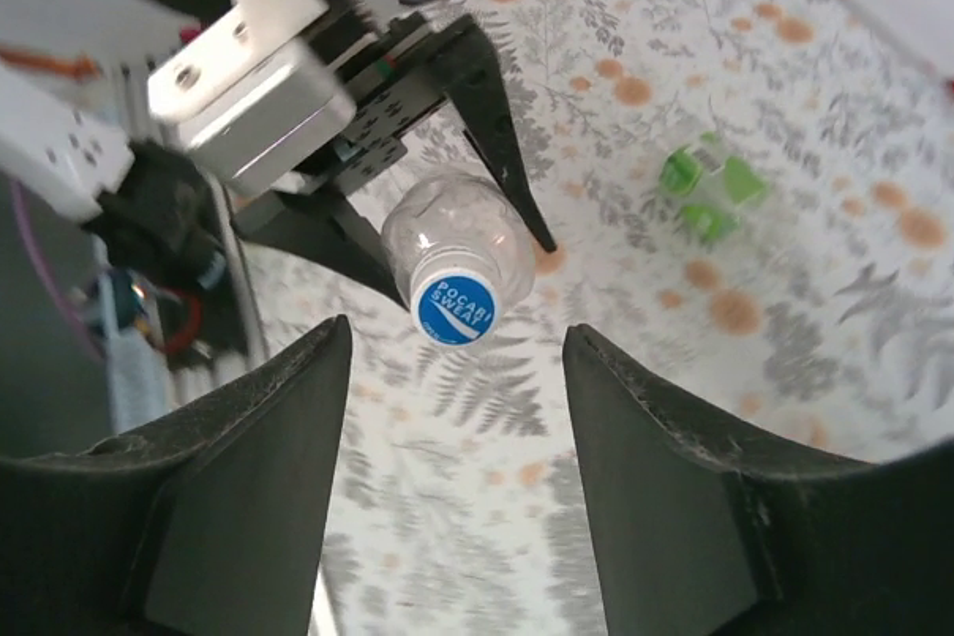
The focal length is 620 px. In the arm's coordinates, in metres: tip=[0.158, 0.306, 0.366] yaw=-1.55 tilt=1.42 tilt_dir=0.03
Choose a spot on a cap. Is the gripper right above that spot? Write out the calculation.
Cap: pixel (454, 297)
Spot straight below the gripper: (494, 534)
Offset right in the picture ~ -0.004 m
Offset up in the picture ~ 0.029 m
Picture right, in the arm's axes = (cos(yaw), sin(yaw)) = (cos(-1.55), sin(-1.55)) = (0.021, -1.000)
Picture up, in the arm's axes = (-sin(yaw), cos(yaw)) = (1.000, 0.021)
Move = offset right * picture right + offset up * picture up = -0.004 * (0.021, -1.000) + 0.029 * (1.000, 0.021) = (0.029, 0.005) m
New position = tip + move = (0.158, 0.306) + (0.029, 0.005) = (0.187, 0.311) m
Distance to move = sqrt(0.029**2 + 0.005**2) = 0.029 m
Lined up (within 0.02 m)? 0.029 >= 0.02, so no
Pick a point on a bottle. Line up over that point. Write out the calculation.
Bottle: pixel (457, 245)
Spot straight below the gripper: (494, 534)
Offset right in the picture ~ -0.004 m
Offset up in the picture ~ 0.054 m
Picture right, in the arm's axes = (cos(yaw), sin(yaw)) = (cos(-1.55), sin(-1.55)) = (0.021, -1.000)
Picture up, in the arm's axes = (-sin(yaw), cos(yaw)) = (1.000, 0.021)
Move = offset right * picture right + offset up * picture up = -0.004 * (0.021, -1.000) + 0.054 * (1.000, 0.021) = (0.054, 0.005) m
New position = tip + move = (0.158, 0.306) + (0.054, 0.005) = (0.212, 0.311) m
Distance to move = sqrt(0.054**2 + 0.005**2) = 0.054 m
Already lined up (within 0.02 m)? 0.054 >= 0.02, so no
